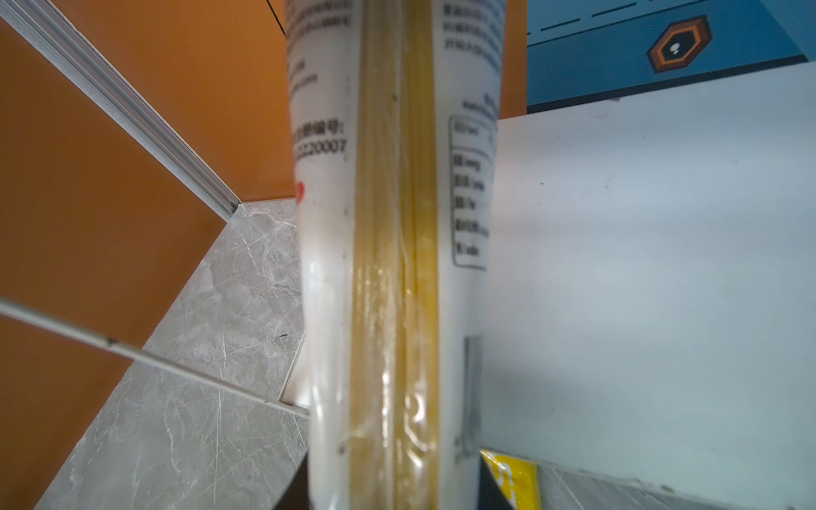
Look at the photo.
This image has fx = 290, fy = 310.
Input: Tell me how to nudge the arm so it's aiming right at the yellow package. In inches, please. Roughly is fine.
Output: 3 right, 5 down
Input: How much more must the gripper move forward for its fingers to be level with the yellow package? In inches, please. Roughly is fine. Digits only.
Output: 2
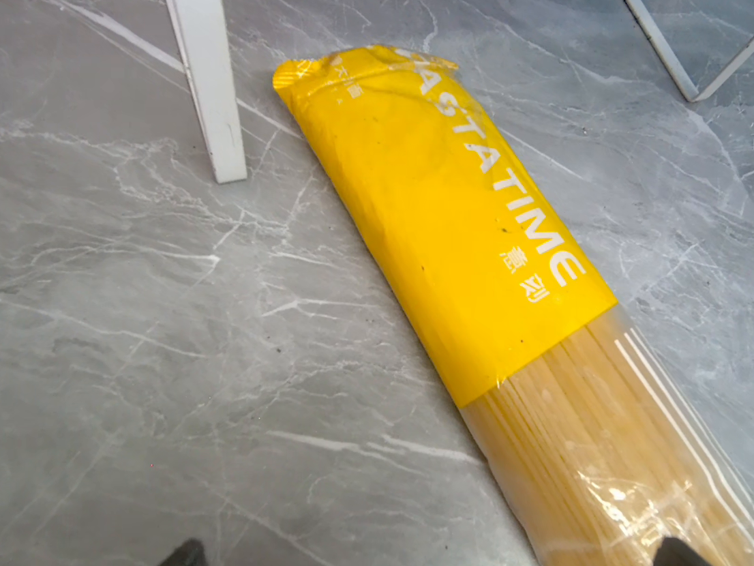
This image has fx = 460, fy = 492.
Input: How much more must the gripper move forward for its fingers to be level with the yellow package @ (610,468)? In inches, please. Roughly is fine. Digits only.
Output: 2
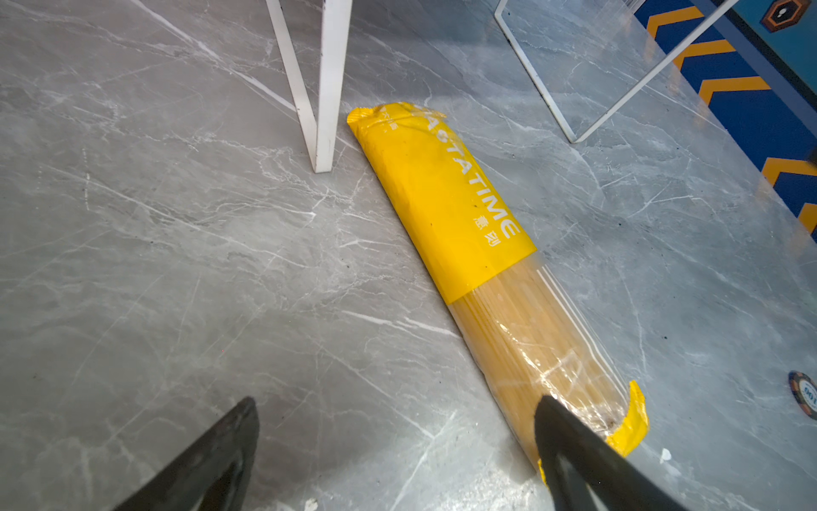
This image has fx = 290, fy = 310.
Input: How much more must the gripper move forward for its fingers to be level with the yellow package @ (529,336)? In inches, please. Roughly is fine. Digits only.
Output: 3
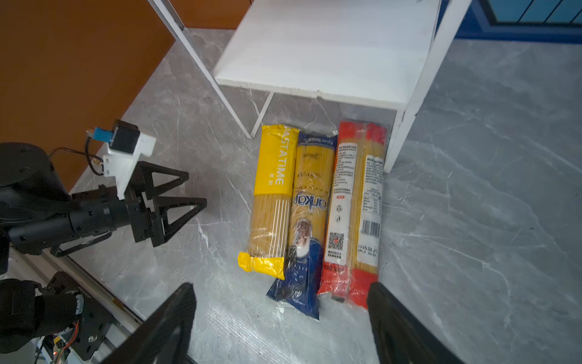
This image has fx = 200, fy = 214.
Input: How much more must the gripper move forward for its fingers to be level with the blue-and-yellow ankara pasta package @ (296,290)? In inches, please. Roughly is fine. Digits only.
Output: 5
